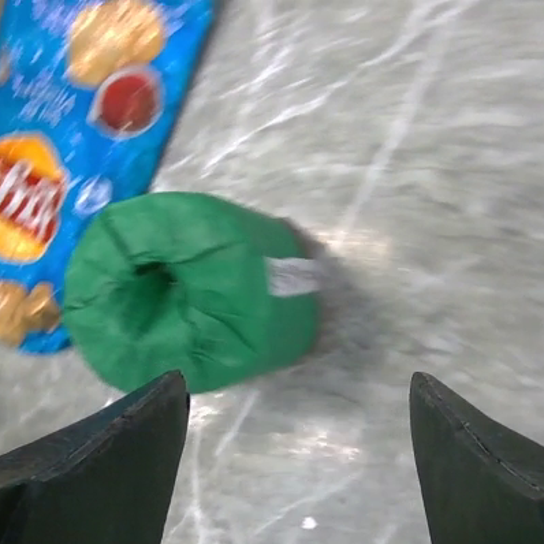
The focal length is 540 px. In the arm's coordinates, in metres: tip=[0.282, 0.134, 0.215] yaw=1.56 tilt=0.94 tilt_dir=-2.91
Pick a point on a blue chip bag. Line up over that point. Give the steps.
Blue chip bag: pixel (88, 73)
Where the gripper would land: (414, 356)
Gap right in the picture ≈ -0.234 m
Gap up in the picture ≈ 0.208 m
Picture right, in the arm's axes = (cos(yaw), sin(yaw)) = (cos(1.56), sin(1.56)) = (0.011, 1.000)
Picture up, in the arm's axes = (-sin(yaw), cos(yaw)) = (-1.000, 0.011)
Move = gap right * picture right + gap up * picture up = -0.234 * (0.011, 1.000) + 0.208 * (-1.000, 0.011) = (-0.211, -0.232) m
Goal = tip + move = (0.282, 0.134) + (-0.211, -0.232) = (0.071, -0.098) m
Distance to move = sqrt((-0.211)^2 + (-0.232)^2) = 0.314 m
Already lined up (within 0.02 m)? 0.314 >= 0.02, so no
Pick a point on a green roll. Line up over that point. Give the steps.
Green roll: pixel (197, 284)
Where the gripper would land: (414, 356)
Gap right in the picture ≈ -0.081 m
Gap up in the picture ≈ 0.038 m
Picture right, in the arm's axes = (cos(yaw), sin(yaw)) = (cos(1.56), sin(1.56)) = (0.011, 1.000)
Picture up, in the arm's axes = (-sin(yaw), cos(yaw)) = (-1.000, 0.011)
Move = gap right * picture right + gap up * picture up = -0.081 * (0.011, 1.000) + 0.038 * (-1.000, 0.011) = (-0.039, -0.081) m
Goal = tip + move = (0.282, 0.134) + (-0.039, -0.081) = (0.243, 0.053) m
Distance to move = sqrt((-0.039)^2 + (-0.081)^2) = 0.090 m
Already lined up (within 0.02 m)? 0.090 >= 0.02, so no
